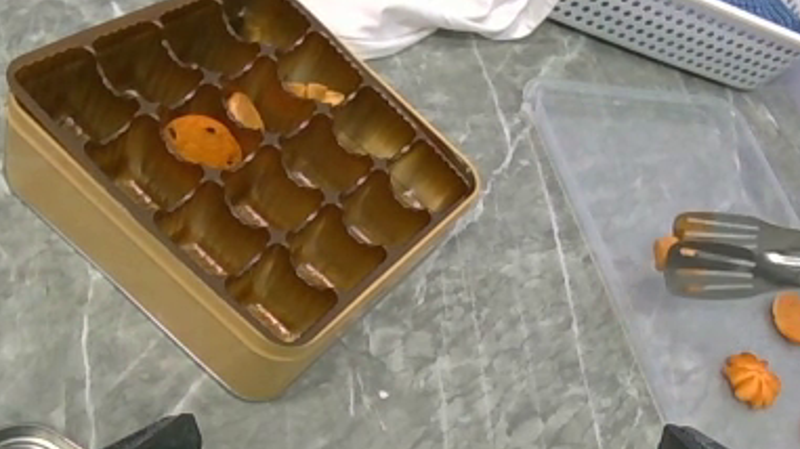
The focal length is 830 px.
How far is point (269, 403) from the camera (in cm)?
41.1
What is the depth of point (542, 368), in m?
0.505
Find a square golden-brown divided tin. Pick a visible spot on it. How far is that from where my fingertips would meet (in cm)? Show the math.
Where the fingertips would meet: at (426, 441), depth ≈ 14.9 cm
Square golden-brown divided tin: at (255, 252), depth ≈ 39.7 cm
Ahead = object depth - fingertip depth = 39.7 - 14.9 = 24.8 cm
Right of the fingertips ≈ -9.2 cm
Down from the fingertips ≈ -6.1 cm
Total distance = sqrt(ahead^2 + right^2 + down^2) = sqrt(24.8^2 + (-9.2)^2 + (-6.1)^2) = 27.1 cm
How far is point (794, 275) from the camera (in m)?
0.477
